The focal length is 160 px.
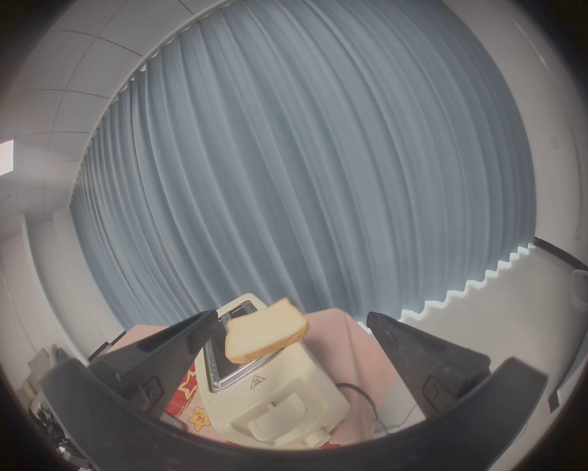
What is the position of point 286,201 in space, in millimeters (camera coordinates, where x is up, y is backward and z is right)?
(179, -818, -42)

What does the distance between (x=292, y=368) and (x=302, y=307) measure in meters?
0.919

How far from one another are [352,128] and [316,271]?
2.555 ft

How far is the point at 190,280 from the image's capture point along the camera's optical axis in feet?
3.379

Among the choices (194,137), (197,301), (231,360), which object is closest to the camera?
(231,360)

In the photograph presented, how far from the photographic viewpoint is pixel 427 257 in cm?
79.7

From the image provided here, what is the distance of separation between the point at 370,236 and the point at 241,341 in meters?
0.822

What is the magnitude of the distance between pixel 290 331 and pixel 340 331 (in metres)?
0.216

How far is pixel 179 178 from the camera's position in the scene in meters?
0.851

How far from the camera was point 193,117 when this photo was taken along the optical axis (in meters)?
0.709

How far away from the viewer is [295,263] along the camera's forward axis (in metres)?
0.907

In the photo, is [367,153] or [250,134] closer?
[367,153]

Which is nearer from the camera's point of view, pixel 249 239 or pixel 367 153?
pixel 367 153

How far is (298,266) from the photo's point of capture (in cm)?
91.5

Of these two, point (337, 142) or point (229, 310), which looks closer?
point (229, 310)

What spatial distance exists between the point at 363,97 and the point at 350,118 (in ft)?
0.527

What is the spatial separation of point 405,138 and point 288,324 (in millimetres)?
955

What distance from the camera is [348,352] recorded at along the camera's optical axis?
0.256 m

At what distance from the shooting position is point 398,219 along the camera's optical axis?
769 mm

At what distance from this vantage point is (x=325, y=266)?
34.02 inches

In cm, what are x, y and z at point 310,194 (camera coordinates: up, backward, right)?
(21.0, -79.5, 8.1)

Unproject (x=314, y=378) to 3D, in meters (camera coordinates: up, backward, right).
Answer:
(-0.125, -0.110, 0.017)

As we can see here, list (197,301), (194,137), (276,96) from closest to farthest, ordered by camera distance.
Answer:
1. (276,96)
2. (194,137)
3. (197,301)
